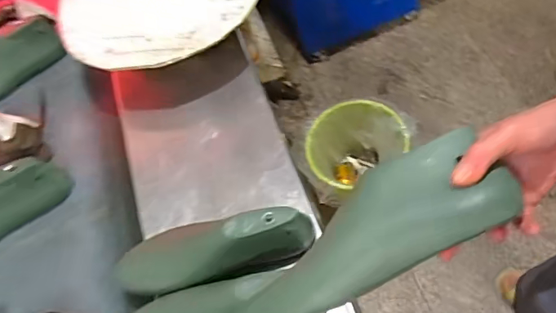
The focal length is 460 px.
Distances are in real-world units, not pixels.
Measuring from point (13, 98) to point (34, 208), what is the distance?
310 millimetres

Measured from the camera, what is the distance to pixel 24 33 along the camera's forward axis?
94.1 cm

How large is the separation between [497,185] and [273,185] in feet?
1.354

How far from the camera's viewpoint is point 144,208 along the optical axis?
2.384 ft

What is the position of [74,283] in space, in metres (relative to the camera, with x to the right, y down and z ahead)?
(-0.290, 0.183, 0.748)

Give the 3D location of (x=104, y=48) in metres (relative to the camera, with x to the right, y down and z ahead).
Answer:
(-0.272, -0.175, 0.792)

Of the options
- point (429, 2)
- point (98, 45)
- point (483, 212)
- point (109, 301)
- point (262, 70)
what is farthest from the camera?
point (429, 2)

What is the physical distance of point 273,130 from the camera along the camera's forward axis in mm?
767

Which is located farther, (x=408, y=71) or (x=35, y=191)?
(x=408, y=71)

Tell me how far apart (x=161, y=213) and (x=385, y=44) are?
3.862 ft

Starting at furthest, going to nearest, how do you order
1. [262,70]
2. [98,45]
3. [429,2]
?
[429,2] → [262,70] → [98,45]

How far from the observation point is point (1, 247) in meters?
0.792

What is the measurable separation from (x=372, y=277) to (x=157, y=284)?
36.4 centimetres

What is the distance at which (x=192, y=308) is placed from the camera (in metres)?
0.575

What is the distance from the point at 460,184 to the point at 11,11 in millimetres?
975

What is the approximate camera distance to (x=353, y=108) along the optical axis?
1218mm

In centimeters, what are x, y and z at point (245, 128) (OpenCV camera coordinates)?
(-4.9, -4.8, 78.5)

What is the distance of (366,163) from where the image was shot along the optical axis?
4.530 ft

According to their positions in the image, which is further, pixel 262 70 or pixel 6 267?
pixel 262 70

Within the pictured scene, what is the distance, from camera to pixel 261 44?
148.2 cm

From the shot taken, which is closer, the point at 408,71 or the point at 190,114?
the point at 190,114

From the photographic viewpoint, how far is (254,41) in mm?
1420

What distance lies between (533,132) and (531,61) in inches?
51.50
